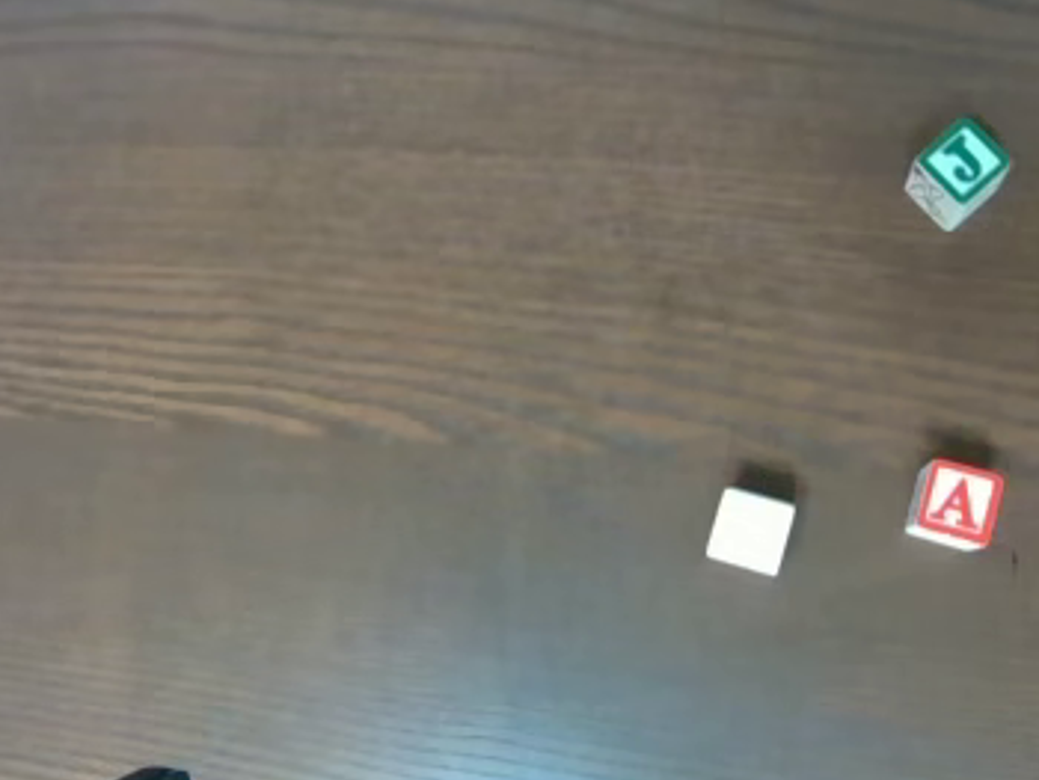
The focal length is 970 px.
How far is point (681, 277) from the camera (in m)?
0.448
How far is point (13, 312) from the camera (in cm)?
48.3
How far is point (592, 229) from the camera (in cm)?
45.5
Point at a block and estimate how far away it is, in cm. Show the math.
Position in the image: (963, 167)
Edge pixels: (932, 146), (986, 201)
Apparent span = sqrt((986 - 932)^2 + (201 - 146)^2) = 77 px
Actual span: about 3.3 cm
Distance = focal length * actual span / apparent span = 970 * 3.3 / 77 = 41.6 cm
